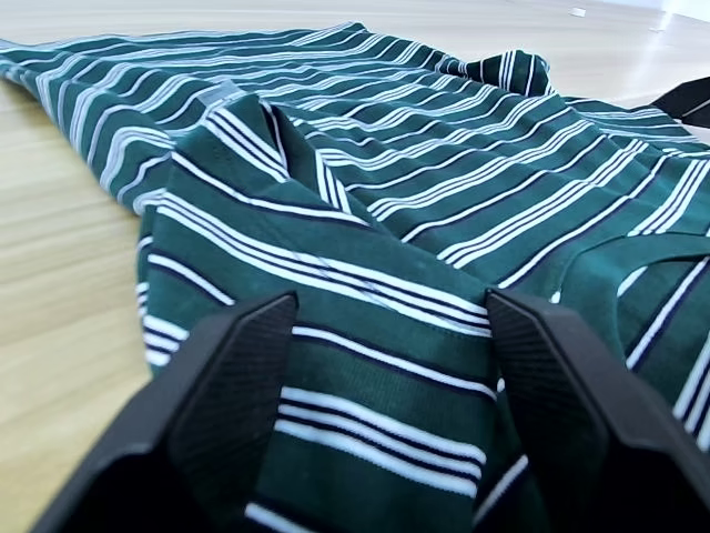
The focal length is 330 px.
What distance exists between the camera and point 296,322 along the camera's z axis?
10.1cm

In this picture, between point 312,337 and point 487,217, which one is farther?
point 487,217

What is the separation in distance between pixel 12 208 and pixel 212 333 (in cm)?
13.2

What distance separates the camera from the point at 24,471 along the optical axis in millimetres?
81

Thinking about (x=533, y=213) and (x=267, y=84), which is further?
(x=267, y=84)

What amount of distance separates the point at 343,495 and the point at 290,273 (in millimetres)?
65

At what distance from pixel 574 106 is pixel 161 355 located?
0.33 meters

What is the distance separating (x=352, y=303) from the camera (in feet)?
0.34

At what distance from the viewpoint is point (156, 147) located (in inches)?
5.53

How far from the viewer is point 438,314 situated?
0.10 metres

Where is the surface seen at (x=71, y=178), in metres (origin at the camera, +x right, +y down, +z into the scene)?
(-0.127, -0.046, 0.146)

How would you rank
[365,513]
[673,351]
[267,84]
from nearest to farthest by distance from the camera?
[365,513]
[673,351]
[267,84]

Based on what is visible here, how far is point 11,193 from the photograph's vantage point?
13.6cm

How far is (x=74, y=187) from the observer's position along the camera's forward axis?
143 millimetres

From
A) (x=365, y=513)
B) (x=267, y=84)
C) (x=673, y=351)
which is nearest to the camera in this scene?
(x=365, y=513)

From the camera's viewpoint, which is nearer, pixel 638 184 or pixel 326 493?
pixel 326 493

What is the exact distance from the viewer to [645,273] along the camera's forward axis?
12.9cm

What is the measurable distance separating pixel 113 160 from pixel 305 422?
0.13 metres

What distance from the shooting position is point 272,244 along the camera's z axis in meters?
0.12

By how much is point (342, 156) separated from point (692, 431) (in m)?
0.17

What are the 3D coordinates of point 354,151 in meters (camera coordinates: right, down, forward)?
(-0.004, -0.070, 0.176)

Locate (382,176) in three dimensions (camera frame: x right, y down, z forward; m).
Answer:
(0.010, -0.053, 0.165)

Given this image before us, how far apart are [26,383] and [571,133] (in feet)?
0.94
